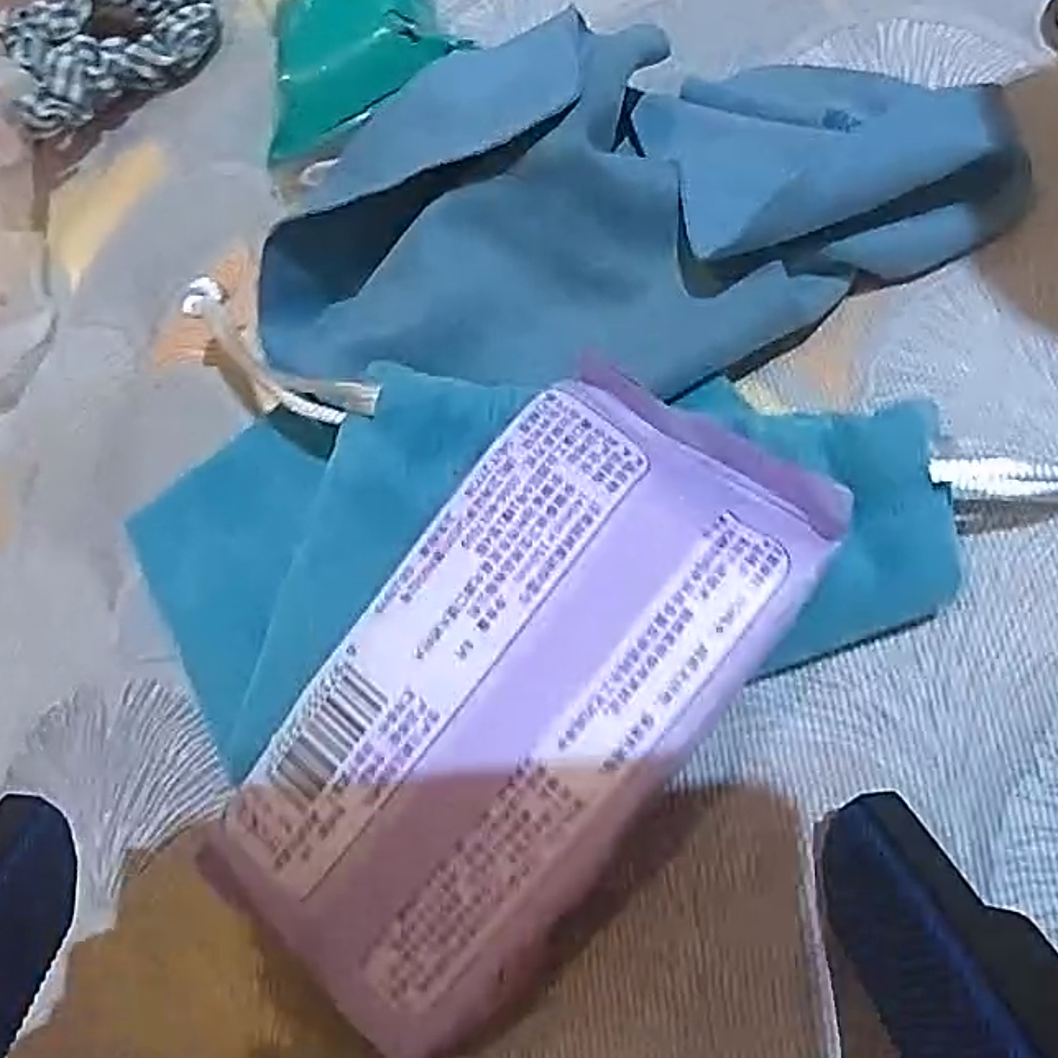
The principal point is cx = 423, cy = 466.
**Relative to the camera, where is the purple pack? Axes are x right, y forward, z up; units are centimeters.**
[2.0, 10.8, -0.3]

